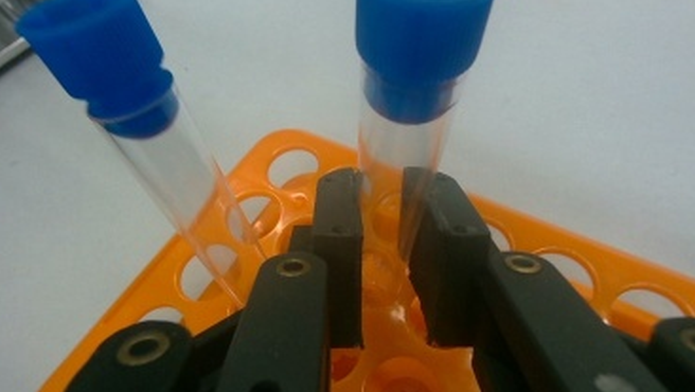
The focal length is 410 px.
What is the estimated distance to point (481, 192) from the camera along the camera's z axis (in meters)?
0.184

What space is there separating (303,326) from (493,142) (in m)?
0.166

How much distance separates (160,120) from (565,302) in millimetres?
71

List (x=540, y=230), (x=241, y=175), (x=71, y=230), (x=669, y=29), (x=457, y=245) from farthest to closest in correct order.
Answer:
(x=669, y=29) > (x=71, y=230) > (x=241, y=175) > (x=540, y=230) > (x=457, y=245)

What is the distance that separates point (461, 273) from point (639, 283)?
62 millimetres

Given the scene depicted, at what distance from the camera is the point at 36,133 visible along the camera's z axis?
252 millimetres

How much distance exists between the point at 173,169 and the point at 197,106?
18.5cm

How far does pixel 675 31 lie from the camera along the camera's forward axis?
0.738ft

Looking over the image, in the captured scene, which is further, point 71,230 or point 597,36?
point 597,36

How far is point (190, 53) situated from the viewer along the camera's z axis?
277 mm

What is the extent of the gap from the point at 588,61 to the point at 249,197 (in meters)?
0.197

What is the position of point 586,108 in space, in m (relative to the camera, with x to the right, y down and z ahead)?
(0.119, -0.043, 0.203)

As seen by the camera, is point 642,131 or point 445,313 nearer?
point 445,313

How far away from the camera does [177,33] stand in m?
0.293

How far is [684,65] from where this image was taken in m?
0.210

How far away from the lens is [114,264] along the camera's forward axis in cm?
19.0

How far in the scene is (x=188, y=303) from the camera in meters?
0.120

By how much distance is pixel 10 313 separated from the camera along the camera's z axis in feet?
0.600

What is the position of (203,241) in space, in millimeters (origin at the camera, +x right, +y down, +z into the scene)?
(-32, 10, 92)

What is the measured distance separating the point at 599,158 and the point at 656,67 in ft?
0.238

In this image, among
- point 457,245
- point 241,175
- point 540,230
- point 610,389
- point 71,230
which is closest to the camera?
point 610,389

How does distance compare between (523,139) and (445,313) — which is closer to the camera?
(445,313)

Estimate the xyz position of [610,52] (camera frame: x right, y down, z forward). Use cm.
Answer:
(14.4, -7.9, 22.3)
